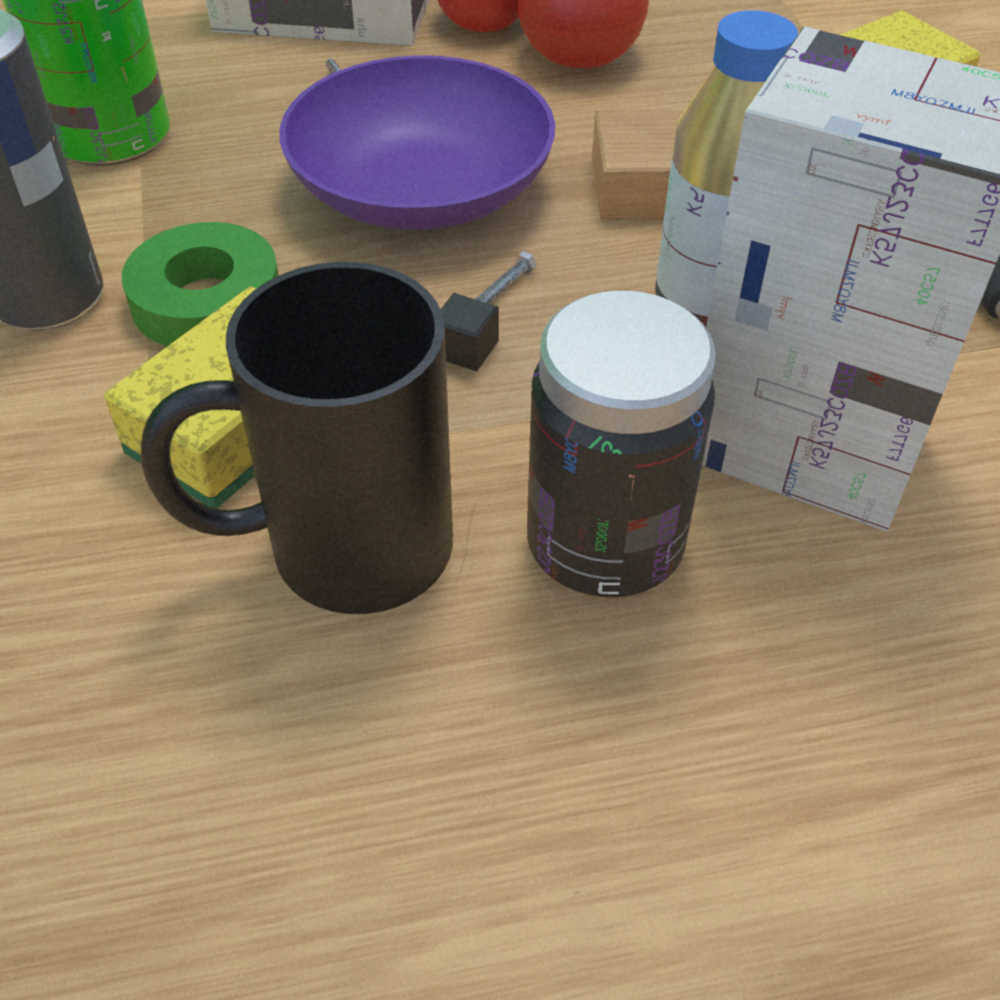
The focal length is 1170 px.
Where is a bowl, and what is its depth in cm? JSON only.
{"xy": [417, 140], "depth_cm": 64.0}
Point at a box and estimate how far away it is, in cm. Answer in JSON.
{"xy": [850, 268], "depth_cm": 39.0}
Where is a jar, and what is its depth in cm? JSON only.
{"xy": [617, 441], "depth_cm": 37.8}
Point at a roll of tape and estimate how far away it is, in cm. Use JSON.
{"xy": [189, 265], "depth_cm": 55.9}
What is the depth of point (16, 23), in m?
0.464
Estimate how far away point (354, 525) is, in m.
0.400
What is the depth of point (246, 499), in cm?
47.6
